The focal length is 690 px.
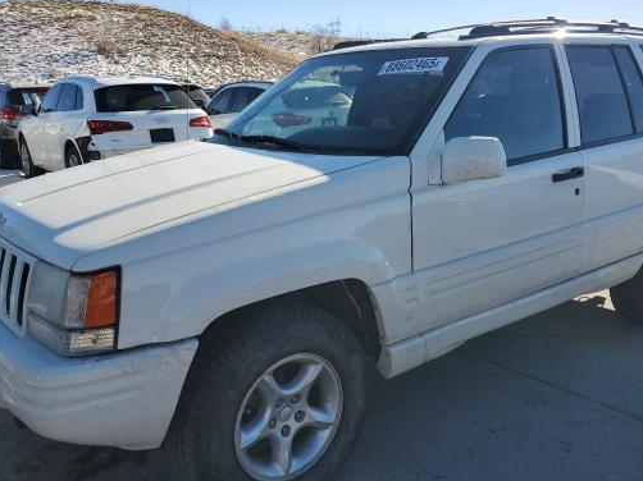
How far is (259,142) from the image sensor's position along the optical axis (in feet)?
11.4

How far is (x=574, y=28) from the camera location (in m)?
3.96

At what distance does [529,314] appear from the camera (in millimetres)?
3524

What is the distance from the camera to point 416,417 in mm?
3474

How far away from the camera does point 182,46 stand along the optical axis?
35.1m

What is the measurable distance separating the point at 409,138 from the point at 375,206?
40 cm

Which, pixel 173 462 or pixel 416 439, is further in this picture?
pixel 416 439

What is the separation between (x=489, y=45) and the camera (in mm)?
3330

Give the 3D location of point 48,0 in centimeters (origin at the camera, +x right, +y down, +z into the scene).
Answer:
(-1487, -1307, 3835)

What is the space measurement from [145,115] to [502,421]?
22.9ft

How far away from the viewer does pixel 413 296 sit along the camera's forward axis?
9.60 feet

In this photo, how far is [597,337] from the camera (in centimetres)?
445

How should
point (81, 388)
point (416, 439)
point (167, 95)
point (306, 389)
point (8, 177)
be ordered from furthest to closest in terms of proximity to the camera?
point (8, 177) > point (167, 95) > point (416, 439) > point (306, 389) > point (81, 388)

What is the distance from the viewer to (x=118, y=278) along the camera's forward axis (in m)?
2.26

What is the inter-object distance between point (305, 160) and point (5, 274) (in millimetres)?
1271

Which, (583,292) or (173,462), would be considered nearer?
(173,462)

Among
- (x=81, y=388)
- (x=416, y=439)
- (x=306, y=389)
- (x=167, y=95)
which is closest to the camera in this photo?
(x=81, y=388)

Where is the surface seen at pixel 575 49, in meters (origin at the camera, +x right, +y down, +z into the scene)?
(1.40, -1.05, 3.77)

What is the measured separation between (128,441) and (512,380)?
2.30m

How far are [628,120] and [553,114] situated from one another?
710 millimetres

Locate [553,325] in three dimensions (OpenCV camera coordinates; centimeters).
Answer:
(160, 59, 469)

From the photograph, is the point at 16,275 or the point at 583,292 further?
the point at 583,292

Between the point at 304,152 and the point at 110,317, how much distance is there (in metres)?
1.25
